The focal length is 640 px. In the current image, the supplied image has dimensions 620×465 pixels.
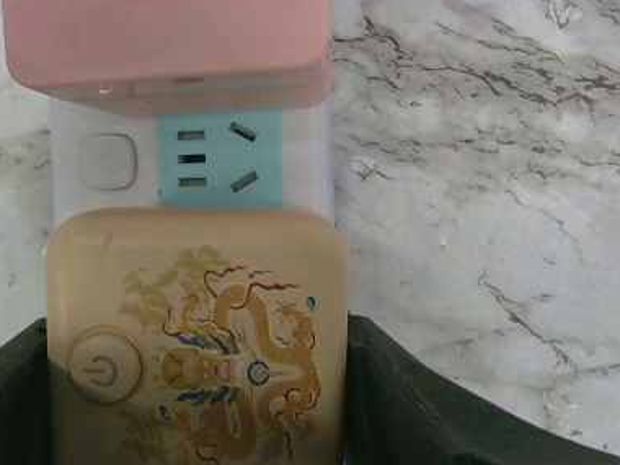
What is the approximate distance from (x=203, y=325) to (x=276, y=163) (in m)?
0.064

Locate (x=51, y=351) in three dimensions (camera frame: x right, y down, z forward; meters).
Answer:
(-0.048, 0.022, 0.113)

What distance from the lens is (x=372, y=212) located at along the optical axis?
199mm

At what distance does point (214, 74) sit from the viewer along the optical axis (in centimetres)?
11.3

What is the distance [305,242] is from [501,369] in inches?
4.32

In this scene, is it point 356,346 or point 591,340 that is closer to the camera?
point 356,346

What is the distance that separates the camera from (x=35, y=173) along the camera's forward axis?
0.211 meters

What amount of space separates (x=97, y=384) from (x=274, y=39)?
0.069m

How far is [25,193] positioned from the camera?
0.212 metres

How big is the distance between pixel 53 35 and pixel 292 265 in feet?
0.197

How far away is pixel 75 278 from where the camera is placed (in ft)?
0.365

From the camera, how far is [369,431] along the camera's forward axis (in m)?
0.115

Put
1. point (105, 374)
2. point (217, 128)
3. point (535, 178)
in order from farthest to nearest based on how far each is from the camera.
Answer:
point (535, 178)
point (217, 128)
point (105, 374)

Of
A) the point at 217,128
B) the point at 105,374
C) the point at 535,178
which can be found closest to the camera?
the point at 105,374

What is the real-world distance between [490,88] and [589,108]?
27 mm

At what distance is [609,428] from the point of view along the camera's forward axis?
0.197 m

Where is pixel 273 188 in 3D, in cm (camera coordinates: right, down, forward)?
(-1.0, -1.1, 16.7)

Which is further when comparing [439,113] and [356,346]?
[439,113]

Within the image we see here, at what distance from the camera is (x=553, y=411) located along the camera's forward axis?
0.198 m

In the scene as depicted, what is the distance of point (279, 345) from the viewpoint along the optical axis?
0.114 m

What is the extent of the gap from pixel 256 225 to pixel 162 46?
0.036 m

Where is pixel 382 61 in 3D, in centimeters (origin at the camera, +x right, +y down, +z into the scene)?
(2.1, -5.1, 19.5)
